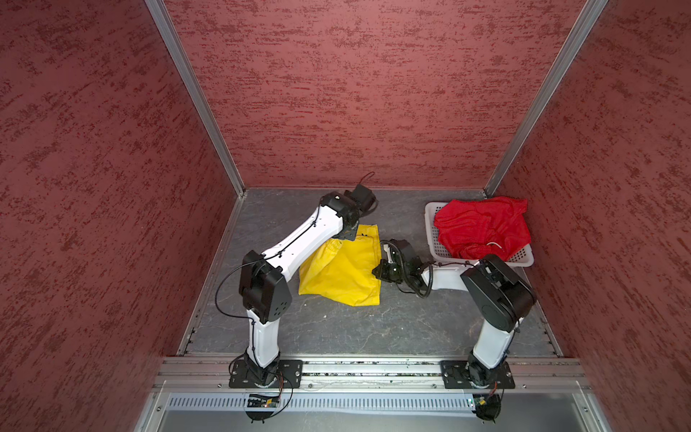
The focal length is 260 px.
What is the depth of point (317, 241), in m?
0.554
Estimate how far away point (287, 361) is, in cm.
77.0
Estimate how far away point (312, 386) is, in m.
0.737
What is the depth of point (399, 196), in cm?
122.3
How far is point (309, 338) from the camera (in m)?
0.819
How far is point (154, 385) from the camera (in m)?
0.739
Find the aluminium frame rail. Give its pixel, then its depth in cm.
(174, 374), 76.3 cm
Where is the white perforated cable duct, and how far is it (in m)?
(177, 404), 0.709 m
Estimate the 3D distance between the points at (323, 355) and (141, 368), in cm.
48.1
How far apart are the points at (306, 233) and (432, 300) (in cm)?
58.1
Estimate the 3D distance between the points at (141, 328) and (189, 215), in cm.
36.1
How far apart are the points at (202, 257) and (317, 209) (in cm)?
64.8
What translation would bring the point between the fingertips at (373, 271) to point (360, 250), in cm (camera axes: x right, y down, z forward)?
-4.7, -7.1, 4.4
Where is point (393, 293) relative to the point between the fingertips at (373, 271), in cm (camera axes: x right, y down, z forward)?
6.9, 6.8, -4.7
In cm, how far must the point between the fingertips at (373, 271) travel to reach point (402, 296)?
13.5
